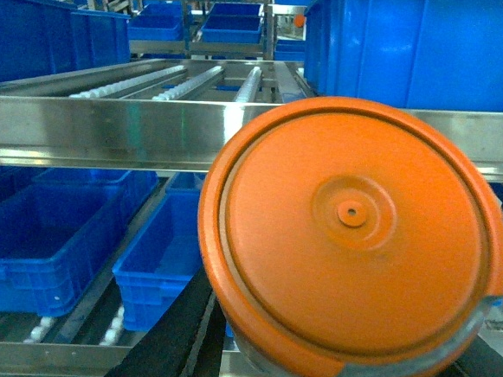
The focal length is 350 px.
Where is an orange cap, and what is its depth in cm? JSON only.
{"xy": [353, 233], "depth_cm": 6.4}
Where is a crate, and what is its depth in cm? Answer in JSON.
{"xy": [151, 287], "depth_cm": 72.4}
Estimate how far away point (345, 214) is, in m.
0.06
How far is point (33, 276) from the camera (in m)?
0.76
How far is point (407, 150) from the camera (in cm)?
6.5
